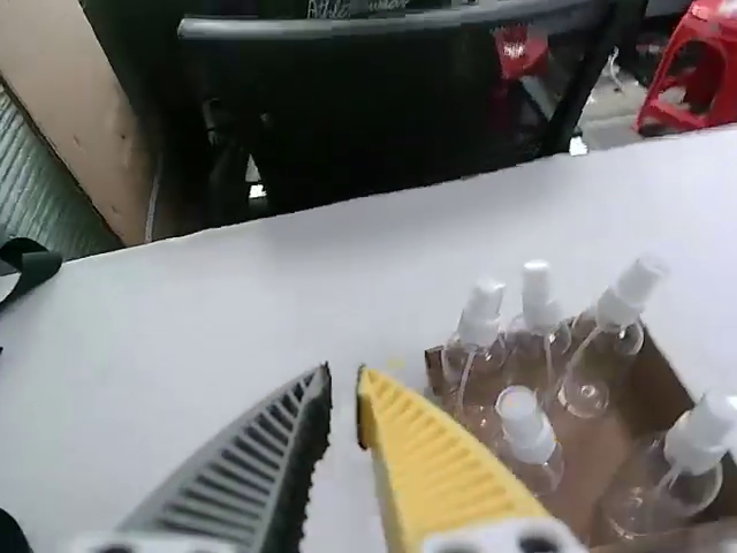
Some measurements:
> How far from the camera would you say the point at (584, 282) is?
18.2 inches, roughly.
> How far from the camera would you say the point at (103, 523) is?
14.5 inches, roughly.
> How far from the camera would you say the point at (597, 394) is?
14.2 inches, roughly.
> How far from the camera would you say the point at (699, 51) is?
61.7 inches, roughly.
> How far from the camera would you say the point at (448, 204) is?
21.8 inches, roughly.
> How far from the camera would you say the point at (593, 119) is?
69.9 inches, roughly.
